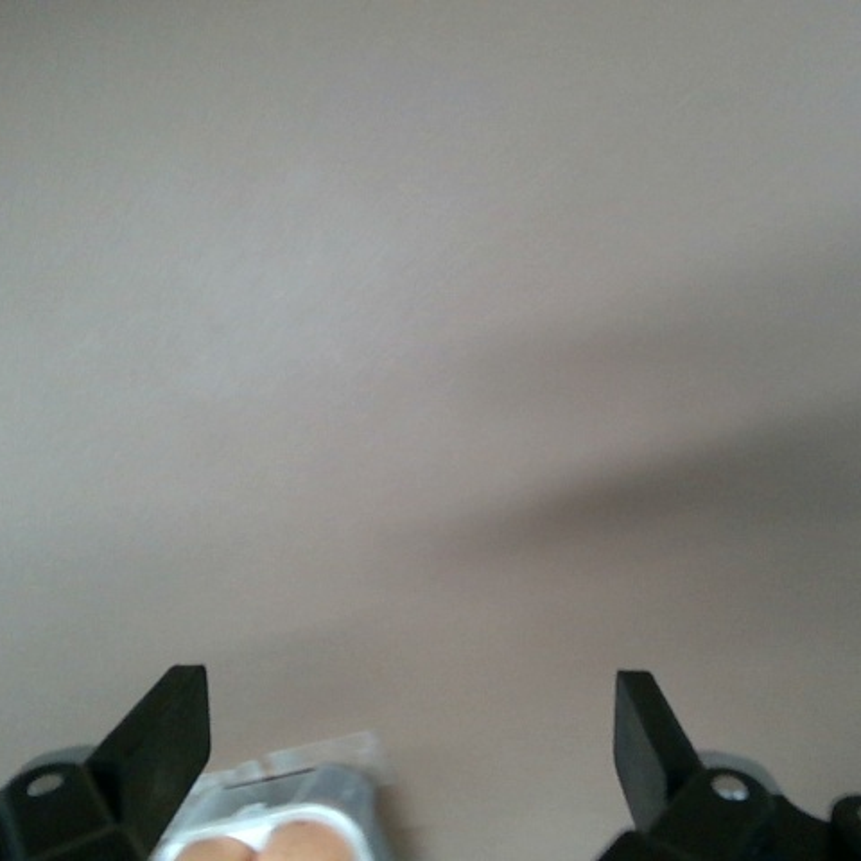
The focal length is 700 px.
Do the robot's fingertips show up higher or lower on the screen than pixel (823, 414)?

The robot's fingertips are lower in the picture.

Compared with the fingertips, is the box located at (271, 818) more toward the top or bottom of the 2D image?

The box located at (271, 818) is closer to the bottom edge than the fingertips.

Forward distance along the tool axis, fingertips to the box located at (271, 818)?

Around 13.8 cm forward.

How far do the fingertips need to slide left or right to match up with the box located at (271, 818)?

Around 7.6 cm to the left.

